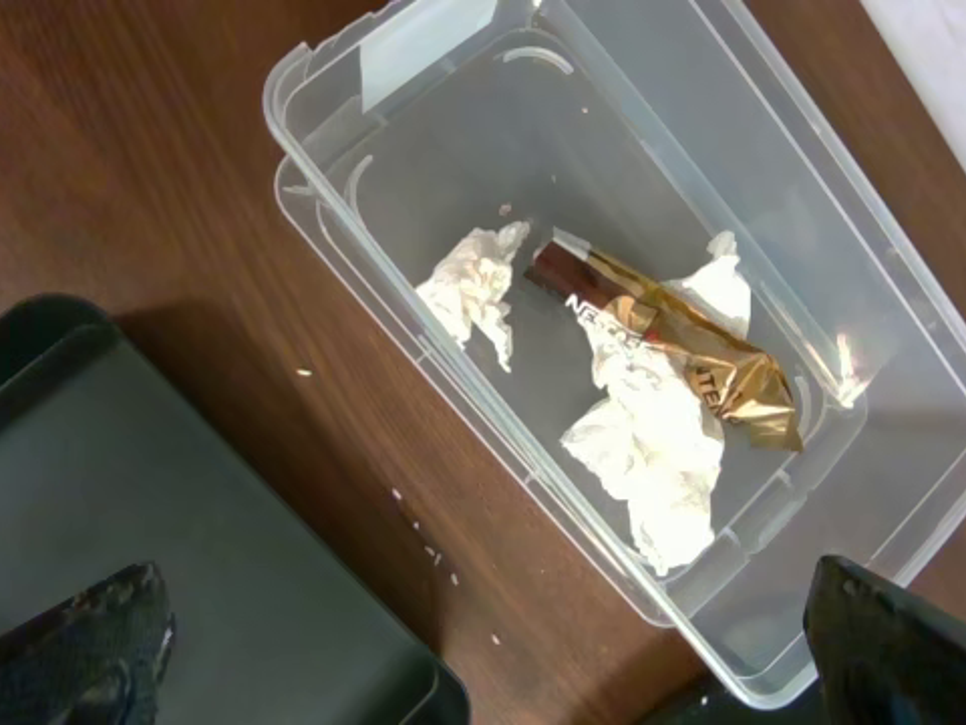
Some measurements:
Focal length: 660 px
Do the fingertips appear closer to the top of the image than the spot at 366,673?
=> Yep
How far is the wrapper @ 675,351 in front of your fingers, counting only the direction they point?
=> 8.9 inches
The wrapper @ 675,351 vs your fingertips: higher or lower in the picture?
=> Higher
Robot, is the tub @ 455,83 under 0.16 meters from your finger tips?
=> Nope
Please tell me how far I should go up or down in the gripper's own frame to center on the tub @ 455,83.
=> Up by 2.1 inches
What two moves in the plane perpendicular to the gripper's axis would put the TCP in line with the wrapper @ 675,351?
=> Right by 3.5 inches, down by 2.6 inches
